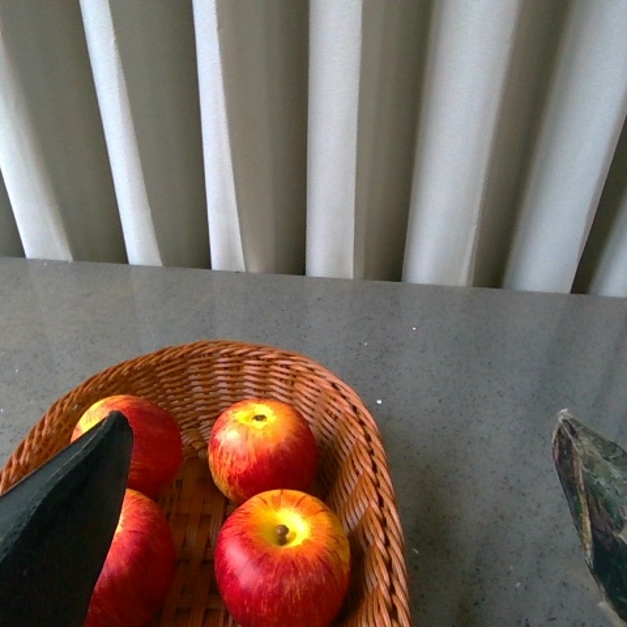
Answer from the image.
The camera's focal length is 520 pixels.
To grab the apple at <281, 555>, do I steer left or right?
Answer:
Left, I think.
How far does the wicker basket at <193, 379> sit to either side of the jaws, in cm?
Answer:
8.7 cm left or so.
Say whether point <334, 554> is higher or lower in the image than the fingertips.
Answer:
In the image, point <334, 554> appears lower than the fingertips.
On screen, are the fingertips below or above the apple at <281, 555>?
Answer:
The fingertips appear above the apple at <281, 555> in the picture.
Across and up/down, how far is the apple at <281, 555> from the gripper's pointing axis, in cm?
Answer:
Move 1.3 cm left and 15.5 cm down.
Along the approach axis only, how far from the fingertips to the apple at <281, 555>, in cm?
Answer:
About 8.4 cm along the axis.
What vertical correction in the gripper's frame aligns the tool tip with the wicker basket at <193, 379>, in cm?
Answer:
Move 18.6 cm down.
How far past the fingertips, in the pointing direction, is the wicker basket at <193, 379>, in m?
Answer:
Something like 0.269 m.
